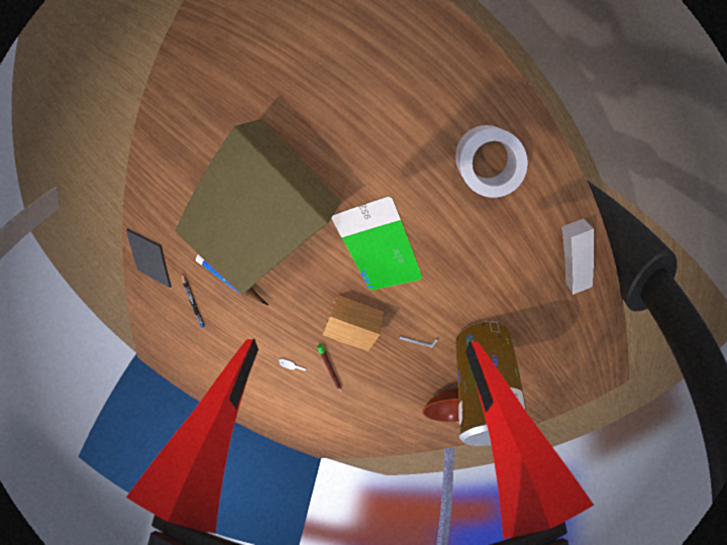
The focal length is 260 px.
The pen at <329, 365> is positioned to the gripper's left.
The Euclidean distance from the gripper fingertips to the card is 118 mm.
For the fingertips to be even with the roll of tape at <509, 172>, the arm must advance 83 mm.
